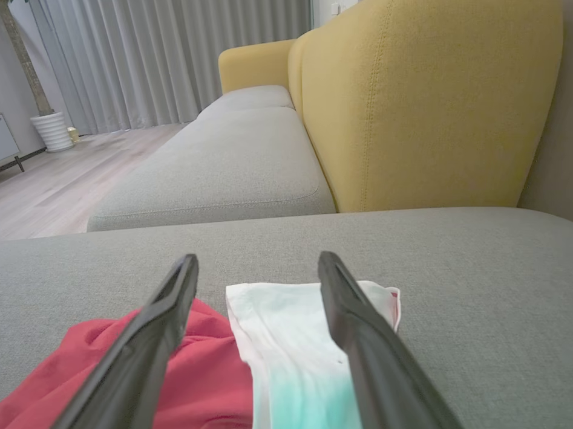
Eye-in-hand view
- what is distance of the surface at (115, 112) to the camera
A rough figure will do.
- 360 cm
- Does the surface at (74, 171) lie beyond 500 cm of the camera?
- no
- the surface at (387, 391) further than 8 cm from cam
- no
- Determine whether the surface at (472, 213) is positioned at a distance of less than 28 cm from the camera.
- no
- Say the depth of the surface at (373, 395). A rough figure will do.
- 6 cm
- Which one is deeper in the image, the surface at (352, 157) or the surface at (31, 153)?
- the surface at (31, 153)
